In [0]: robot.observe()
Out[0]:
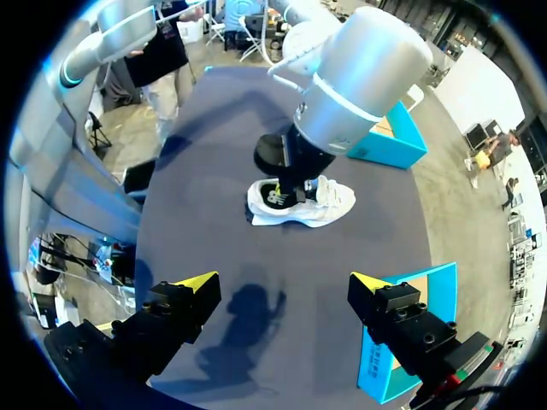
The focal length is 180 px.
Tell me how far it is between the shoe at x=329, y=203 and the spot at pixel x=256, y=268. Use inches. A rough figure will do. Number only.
9
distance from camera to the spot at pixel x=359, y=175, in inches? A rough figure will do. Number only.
22
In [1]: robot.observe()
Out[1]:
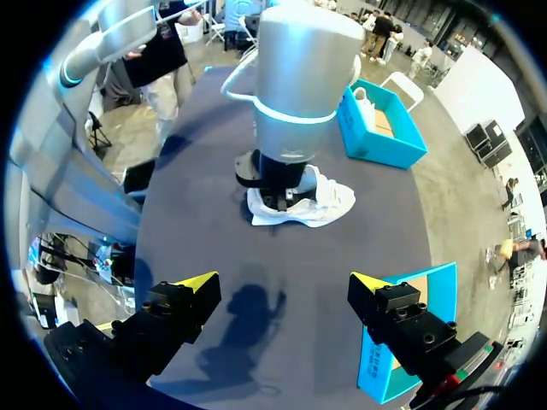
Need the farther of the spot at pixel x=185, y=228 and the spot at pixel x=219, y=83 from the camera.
spot at pixel x=219, y=83
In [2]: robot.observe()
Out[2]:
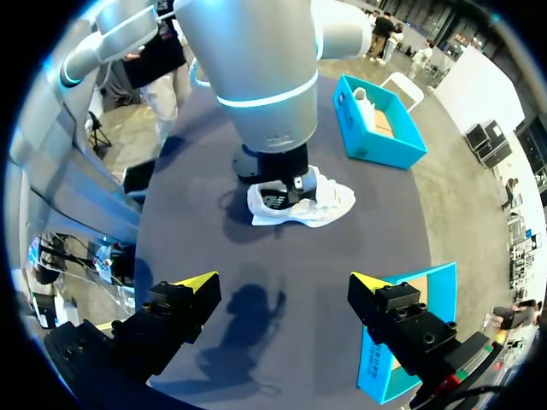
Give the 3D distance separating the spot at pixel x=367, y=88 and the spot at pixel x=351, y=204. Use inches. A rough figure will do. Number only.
23
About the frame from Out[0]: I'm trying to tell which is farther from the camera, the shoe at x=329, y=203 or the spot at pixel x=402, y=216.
spot at pixel x=402, y=216
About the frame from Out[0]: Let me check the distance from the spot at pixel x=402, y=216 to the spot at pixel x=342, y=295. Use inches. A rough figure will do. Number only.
14
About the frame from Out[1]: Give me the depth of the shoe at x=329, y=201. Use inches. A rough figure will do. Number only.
16
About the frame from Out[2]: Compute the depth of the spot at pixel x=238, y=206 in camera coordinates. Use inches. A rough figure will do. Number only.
18
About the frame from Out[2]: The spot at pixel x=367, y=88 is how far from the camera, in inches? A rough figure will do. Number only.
24
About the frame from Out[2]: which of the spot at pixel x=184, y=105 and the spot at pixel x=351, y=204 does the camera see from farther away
spot at pixel x=184, y=105
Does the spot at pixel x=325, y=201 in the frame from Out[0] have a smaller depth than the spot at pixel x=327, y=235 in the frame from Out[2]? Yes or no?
yes
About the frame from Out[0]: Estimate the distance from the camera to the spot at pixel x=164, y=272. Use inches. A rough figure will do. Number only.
15
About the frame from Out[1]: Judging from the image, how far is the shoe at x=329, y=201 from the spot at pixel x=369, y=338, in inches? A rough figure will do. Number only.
15
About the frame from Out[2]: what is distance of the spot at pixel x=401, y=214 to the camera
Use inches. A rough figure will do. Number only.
21
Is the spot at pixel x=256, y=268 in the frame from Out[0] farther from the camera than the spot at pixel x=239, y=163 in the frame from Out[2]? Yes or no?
yes
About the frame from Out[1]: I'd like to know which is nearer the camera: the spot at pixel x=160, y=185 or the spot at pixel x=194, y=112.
spot at pixel x=160, y=185
